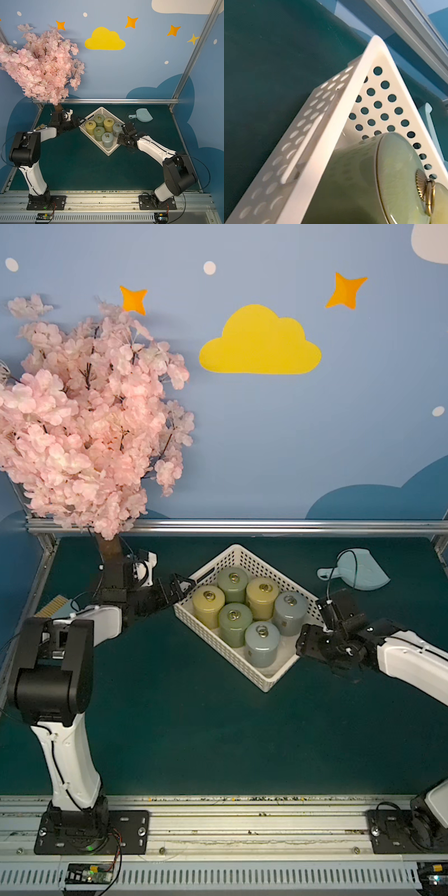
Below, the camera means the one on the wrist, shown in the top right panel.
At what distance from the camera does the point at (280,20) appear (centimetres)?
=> 27.6 cm.
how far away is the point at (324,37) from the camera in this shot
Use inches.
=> 13.3 in.
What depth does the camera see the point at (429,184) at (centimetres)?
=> 20.6 cm.
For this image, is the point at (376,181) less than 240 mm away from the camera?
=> Yes.
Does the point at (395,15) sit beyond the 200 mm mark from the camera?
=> Yes.
